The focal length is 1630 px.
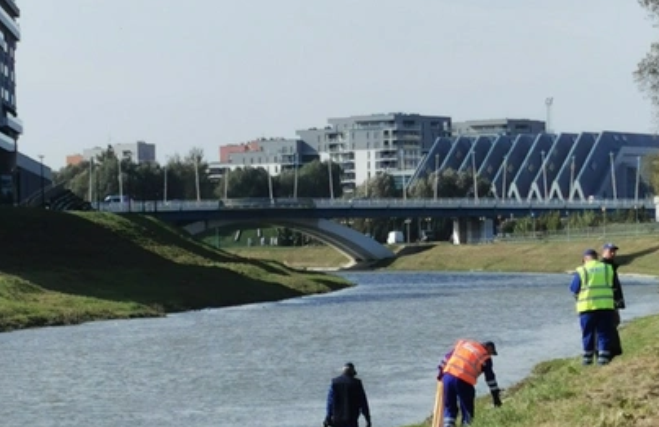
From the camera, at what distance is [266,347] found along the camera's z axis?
181 ft

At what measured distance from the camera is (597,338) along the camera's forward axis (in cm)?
2808

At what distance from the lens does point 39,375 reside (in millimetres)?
47052

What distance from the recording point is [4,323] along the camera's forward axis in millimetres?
70307

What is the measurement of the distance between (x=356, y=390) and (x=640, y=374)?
13.9 ft

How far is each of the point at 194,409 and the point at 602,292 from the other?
1278 cm

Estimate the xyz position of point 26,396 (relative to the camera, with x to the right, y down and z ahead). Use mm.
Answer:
(-7574, 4600, 41016)

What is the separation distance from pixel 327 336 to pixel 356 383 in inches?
1413

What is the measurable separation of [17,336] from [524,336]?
21.7m

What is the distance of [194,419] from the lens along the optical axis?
3493 cm

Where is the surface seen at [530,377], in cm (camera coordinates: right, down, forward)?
(428, 348, 3448)

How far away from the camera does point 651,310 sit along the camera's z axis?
6600cm

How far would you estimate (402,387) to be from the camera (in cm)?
3943

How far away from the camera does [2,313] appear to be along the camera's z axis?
72.8 metres

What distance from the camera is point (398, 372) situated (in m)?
43.5

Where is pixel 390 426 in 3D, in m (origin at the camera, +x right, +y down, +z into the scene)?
(1.18, 4.10, 31.31)
